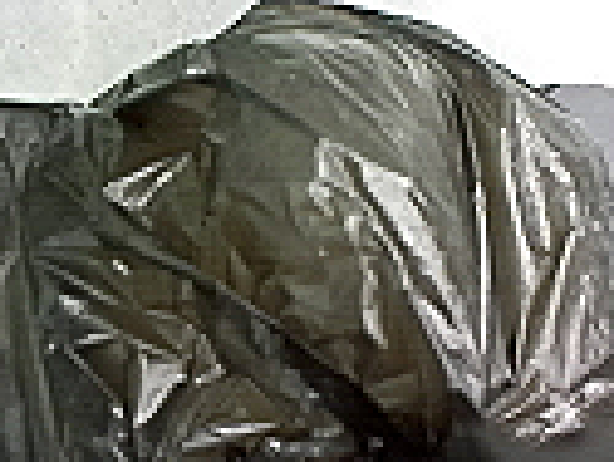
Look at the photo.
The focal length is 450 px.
range to the bag near <410, 208> - 120 millimetres
point <537, 253> z-depth - 131 millimetres
point <532, 331> depth value - 125 millimetres
